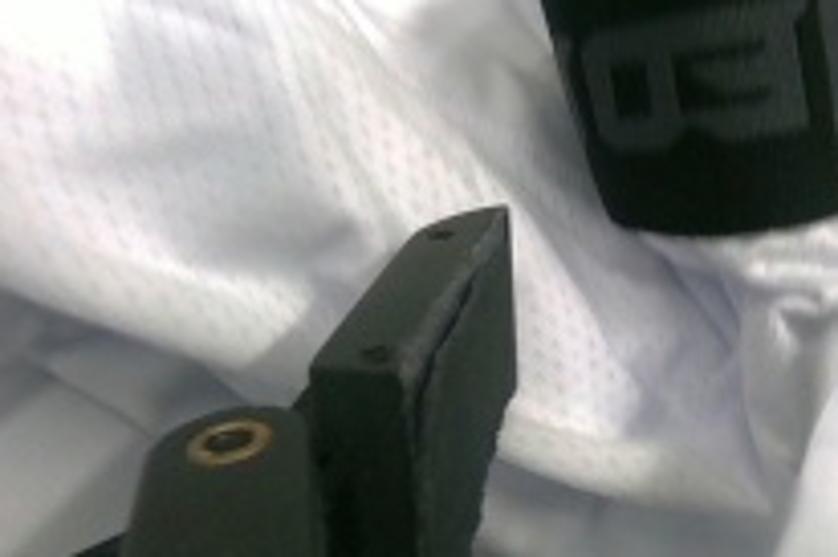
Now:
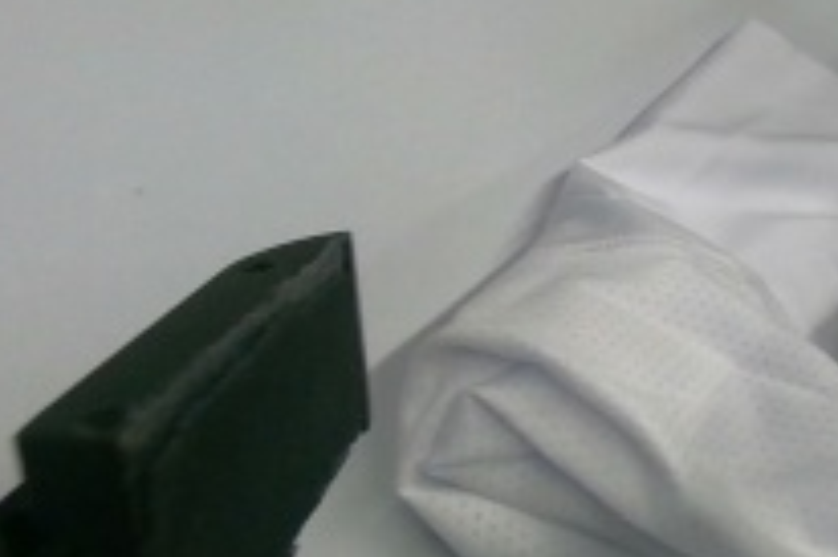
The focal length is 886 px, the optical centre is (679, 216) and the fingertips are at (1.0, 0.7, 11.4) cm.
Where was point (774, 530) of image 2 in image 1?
[102, 235]
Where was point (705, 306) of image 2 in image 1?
out of view
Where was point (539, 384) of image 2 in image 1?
out of view
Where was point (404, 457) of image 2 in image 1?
out of view
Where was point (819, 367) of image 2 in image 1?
out of view
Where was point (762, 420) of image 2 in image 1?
[115, 69]
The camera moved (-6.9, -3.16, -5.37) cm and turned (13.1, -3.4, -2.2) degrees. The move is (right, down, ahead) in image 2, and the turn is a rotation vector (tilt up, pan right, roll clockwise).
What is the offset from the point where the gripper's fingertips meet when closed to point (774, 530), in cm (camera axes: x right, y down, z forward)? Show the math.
In image 1: (102, 235)
Lens distortion: small
Without the rotation = (102, 235) rotated by (-13.1, 3.4, 2.2) degrees = (155, 416)
Shift in x = 155 − 774 = -619 px
Pixels from centre = 155 − 679 = -524 px
Depth = (focal length × move right − pixels from centre × move ahead) ÷ shift = (886 × (-6.9) − (-524) × (-5.37)) ÷ (-619) = (-6113.4 − 2813.88) ÷ (-619) = -8927.28 ÷ (-619) = 14.4 cm
Right of the camera = (x − centre x) × depth ÷ focal length = (774 − 679) × 14.4 ÷ 886 = 1.5 cm
Down from the camera = (y − centre y) × depth ÷ focal length = (530 − 216) × 14.4 ÷ 886 = 5.1 cm
From the fingertips = (right, down, depth) − fingertips = (1.5, 5.1, 14.4) − (1.0, 0.7, 11.4) = (0.5, 4.4, 3.0) cm
Between the fingers? no
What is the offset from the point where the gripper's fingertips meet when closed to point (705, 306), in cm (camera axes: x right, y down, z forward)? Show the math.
In image 1: out of view, so can't triangulate
Depth ≈ 16.4 cm
Right of the camera = (x − centre x) × depth ÷ focal length = (705 − 679) × 16.4 ÷ 886 = 0.5 cm
Down from the camera = (y − centre y) × depth ÷ focal length = (306 − 216) × 16.4 ÷ 886 = 1.7 cm
From the fingertips = (right, down, depth) − fingertips = (0.5, 1.7, 16.4) − (1.0, 0.7, 11.4) = (-0.5, 1.0, 5.0) cm
Between the fingers? no
